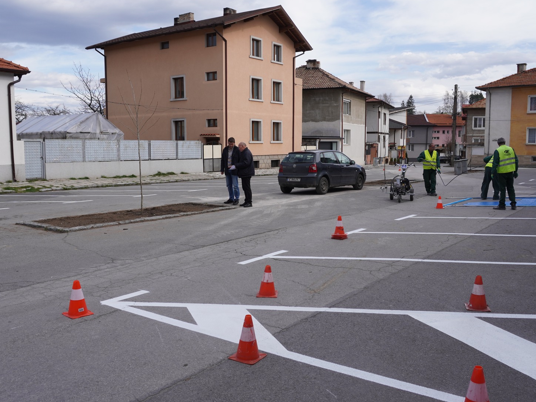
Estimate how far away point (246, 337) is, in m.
4.000
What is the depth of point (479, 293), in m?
5.227
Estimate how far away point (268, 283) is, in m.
5.734
